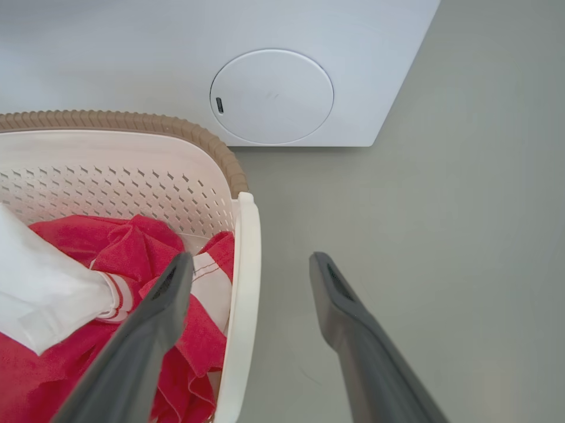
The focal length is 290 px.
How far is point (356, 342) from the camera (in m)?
0.071
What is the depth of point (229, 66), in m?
0.192
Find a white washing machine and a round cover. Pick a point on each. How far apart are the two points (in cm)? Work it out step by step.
White washing machine: at (106, 59), depth ≈ 18.9 cm
Round cover: at (272, 97), depth ≈ 21.7 cm
Offset across the image ≈ 11.5 cm
Depth offset = 21.7 − 18.9 = 2.8 cm
Straight-line distance = √(offset across the image² + depth offset²) = √(11.5² + 2.8²) = 11.8 cm
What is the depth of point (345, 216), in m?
0.313
